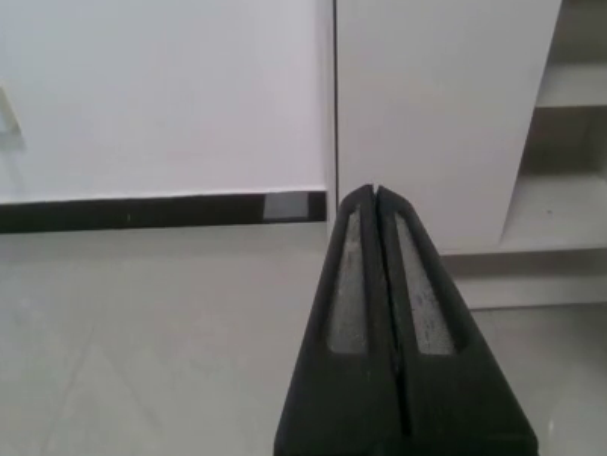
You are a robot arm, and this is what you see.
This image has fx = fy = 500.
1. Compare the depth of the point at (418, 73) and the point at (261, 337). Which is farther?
The point at (261, 337)
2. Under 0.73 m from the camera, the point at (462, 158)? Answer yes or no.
Yes
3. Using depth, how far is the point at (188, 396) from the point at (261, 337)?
0.119 m
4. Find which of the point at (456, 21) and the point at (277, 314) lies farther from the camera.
The point at (277, 314)
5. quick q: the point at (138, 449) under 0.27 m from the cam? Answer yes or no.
No
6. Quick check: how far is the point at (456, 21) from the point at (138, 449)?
0.571 m
